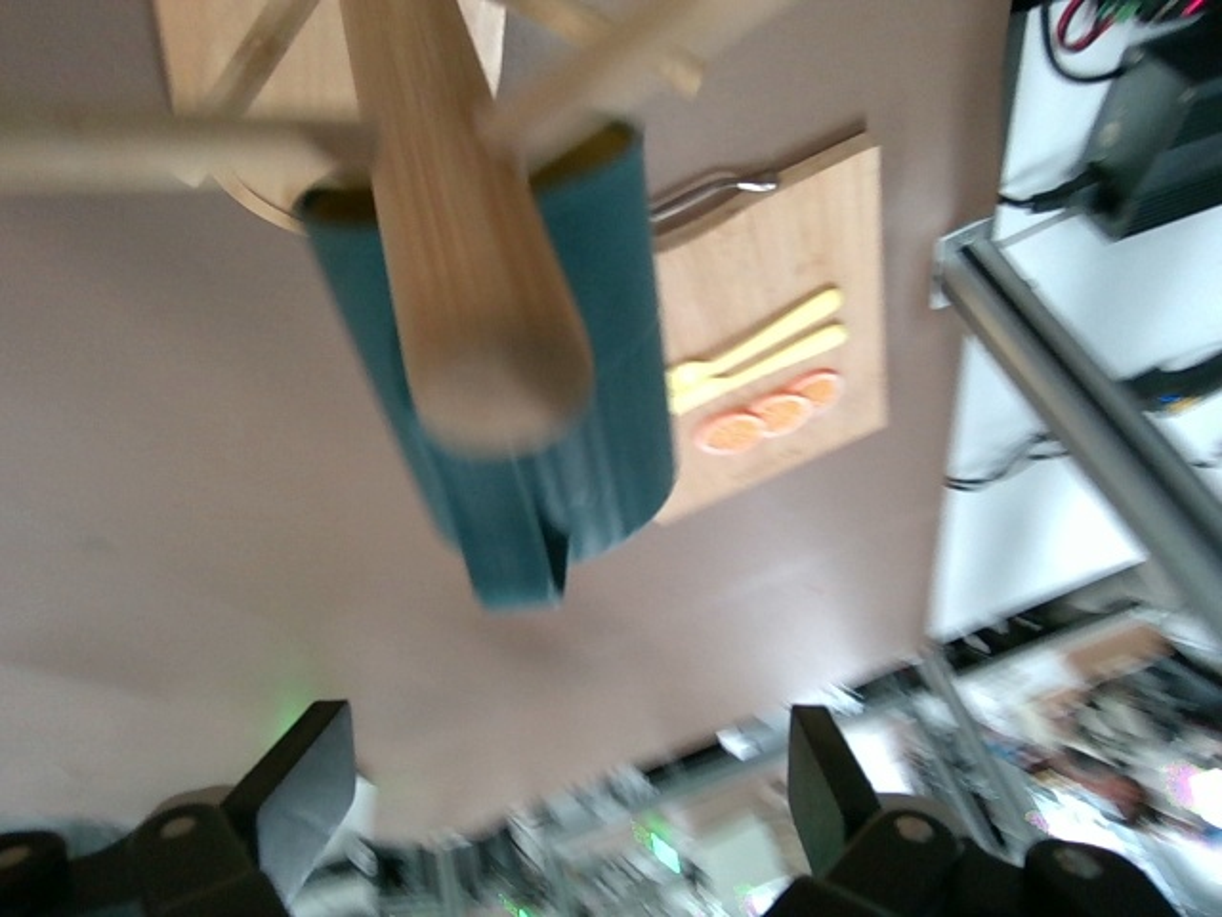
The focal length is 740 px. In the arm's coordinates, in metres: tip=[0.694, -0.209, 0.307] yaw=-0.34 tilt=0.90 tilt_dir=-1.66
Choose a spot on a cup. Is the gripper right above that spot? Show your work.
Cup: pixel (621, 344)
Spot straight below the gripper: (531, 607)
Offset right in the image ~ 0.030 m
Offset up in the image ~ 0.062 m
Image right, in the arm's axes = (cos(yaw), sin(yaw)) = (cos(-0.34), sin(-0.34)) = (0.943, -0.333)
Image up, in the arm's axes = (-sin(yaw), cos(yaw)) = (0.333, 0.943)
Move = offset right * image right + offset up * image up = 0.030 * (0.943, -0.333) + 0.062 * (0.333, 0.943) = (0.049, 0.048) m
New position = tip + move = (0.694, -0.209) + (0.049, 0.048) = (0.743, -0.161) m
Length of the move = sqrt(0.049**2 + 0.048**2) = 0.069 m
Lined up (within 0.02 m)? 0.069 >= 0.02, so no
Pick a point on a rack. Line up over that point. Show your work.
Rack: pixel (468, 249)
Spot straight below the gripper: (531, 607)
Offset right in the image ~ 0.003 m
Offset up in the image ~ 0.103 m
Image right, in the arm's axes = (cos(yaw), sin(yaw)) = (cos(-0.34), sin(-0.34)) = (0.943, -0.333)
Image up, in the arm's axes = (-sin(yaw), cos(yaw)) = (0.333, 0.943)
Move = offset right * image right + offset up * image up = 0.003 * (0.943, -0.333) + 0.103 * (0.333, 0.943) = (0.037, 0.096) m
New position = tip + move = (0.694, -0.209) + (0.037, 0.096) = (0.731, -0.113) m
Length of the move = sqrt(0.037**2 + 0.096**2) = 0.103 m
Lined up already (within 0.02 m)? 0.103 >= 0.02, so no
